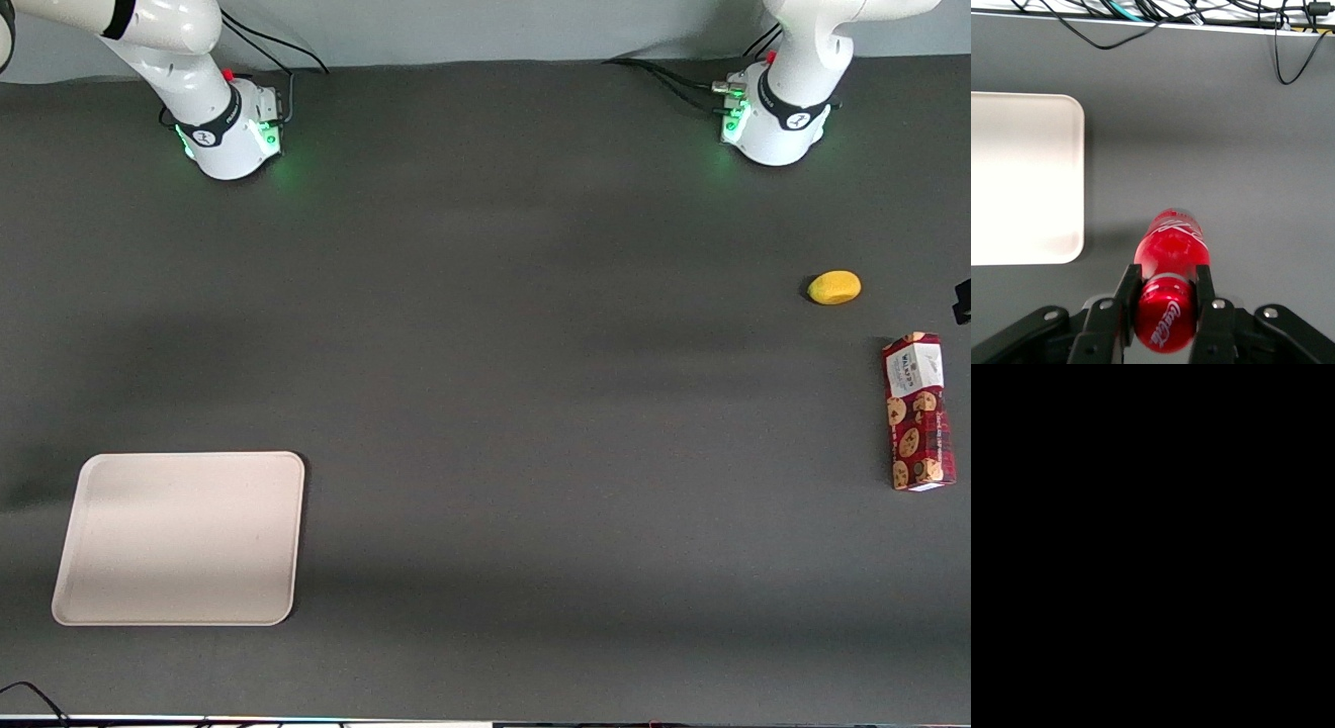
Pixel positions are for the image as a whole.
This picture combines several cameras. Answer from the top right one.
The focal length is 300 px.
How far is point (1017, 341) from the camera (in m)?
0.091
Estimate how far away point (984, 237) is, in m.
0.459
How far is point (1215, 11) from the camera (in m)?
0.501
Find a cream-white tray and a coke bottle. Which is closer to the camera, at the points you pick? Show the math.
Cream-white tray: at (1006, 178), depth: about 46.3 cm
Coke bottle: at (1172, 245), depth: about 17.4 cm
Compare the depths: 17.4 < 46.3
Closer: coke bottle
